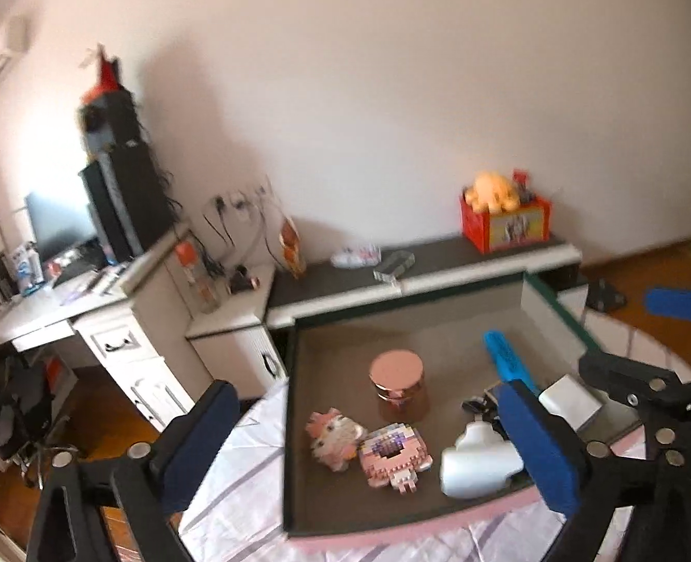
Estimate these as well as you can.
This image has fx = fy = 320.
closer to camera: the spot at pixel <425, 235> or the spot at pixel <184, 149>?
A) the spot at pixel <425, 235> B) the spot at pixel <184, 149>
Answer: B) the spot at pixel <184, 149>
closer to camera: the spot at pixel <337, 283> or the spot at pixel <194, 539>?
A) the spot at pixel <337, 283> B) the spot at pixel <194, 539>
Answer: B) the spot at pixel <194, 539>
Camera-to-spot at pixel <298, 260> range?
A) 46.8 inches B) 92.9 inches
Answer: A) 46.8 inches
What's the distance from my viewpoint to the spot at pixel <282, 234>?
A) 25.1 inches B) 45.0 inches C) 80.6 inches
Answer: B) 45.0 inches
